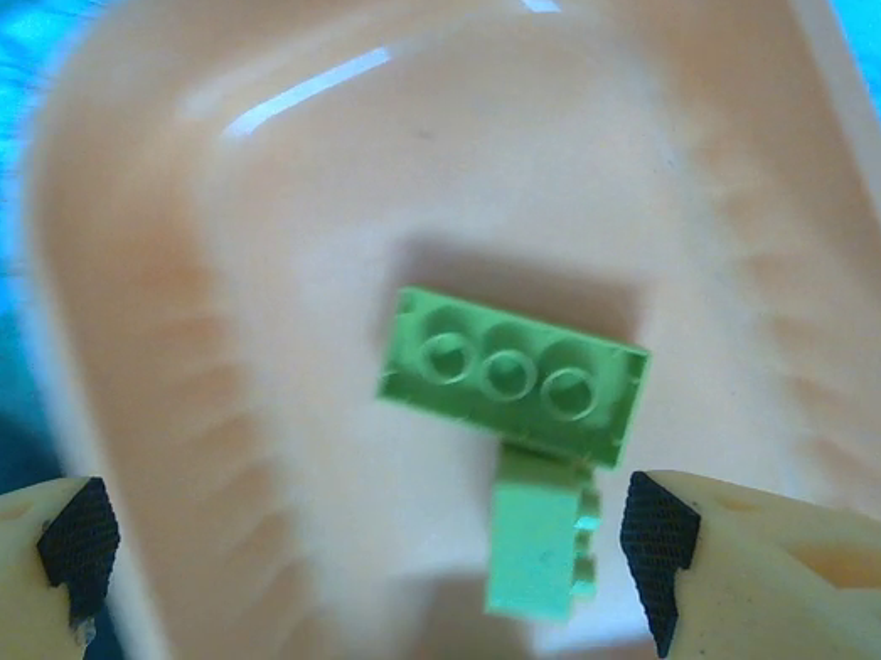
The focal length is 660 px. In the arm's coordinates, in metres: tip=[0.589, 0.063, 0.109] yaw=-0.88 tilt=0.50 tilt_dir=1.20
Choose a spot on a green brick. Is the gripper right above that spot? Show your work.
Green brick: pixel (546, 386)
Spot straight below the gripper: (448, 388)
Gap right in the image ≈ 0.025 m
Gap up in the image ≈ 0.001 m
Image right, in the arm's axes = (cos(yaw), sin(yaw)) = (cos(-0.88), sin(-0.88)) = (0.637, -0.771)
Image up, in the arm's axes = (-sin(yaw), cos(yaw)) = (0.771, 0.637)
Move = gap right * image right + gap up * image up = 0.025 * (0.637, -0.771) + 0.001 * (0.771, 0.637) = (0.017, -0.019) m
New position = tip + move = (0.589, 0.063) + (0.017, -0.019) = (0.606, 0.044) m
Distance to move = sqrt(0.017^2 + (-0.019)^2) = 0.025 m
Lined up (within 0.02 m)? 0.025 >= 0.02, so no
